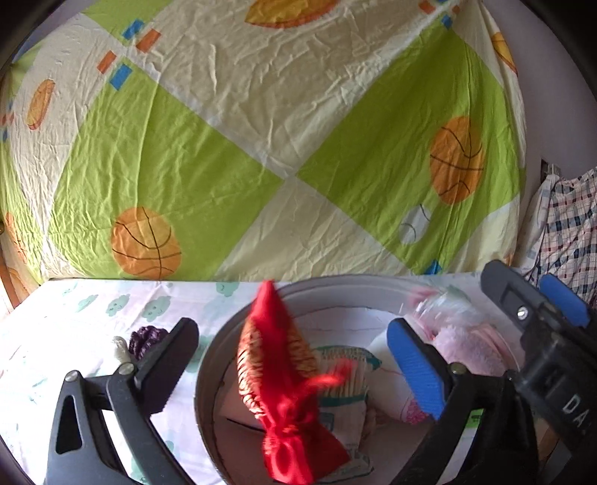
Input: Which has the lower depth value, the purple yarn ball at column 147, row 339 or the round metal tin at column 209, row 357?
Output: round metal tin
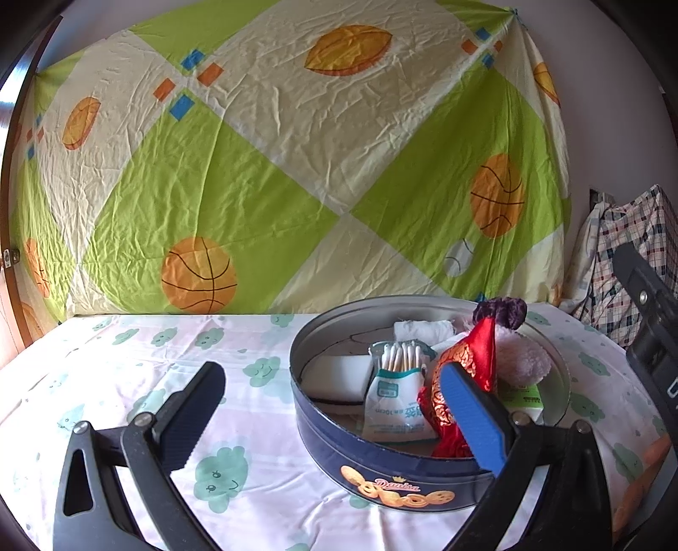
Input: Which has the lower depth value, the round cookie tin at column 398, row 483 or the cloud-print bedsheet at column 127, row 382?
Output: round cookie tin
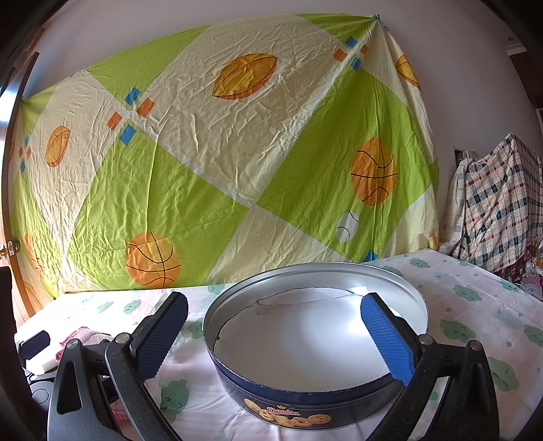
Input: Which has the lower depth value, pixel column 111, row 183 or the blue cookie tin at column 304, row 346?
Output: blue cookie tin at column 304, row 346
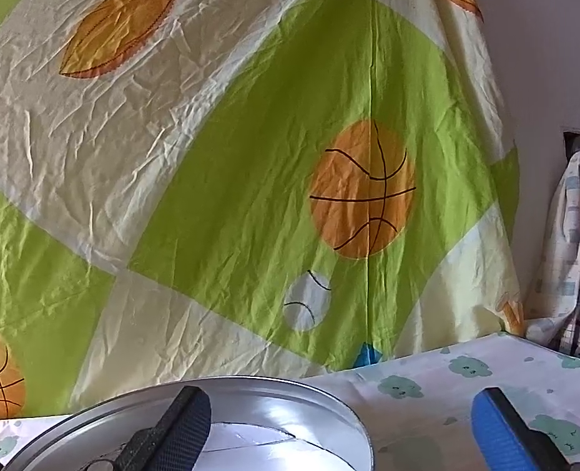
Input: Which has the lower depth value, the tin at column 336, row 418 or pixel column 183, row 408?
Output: pixel column 183, row 408
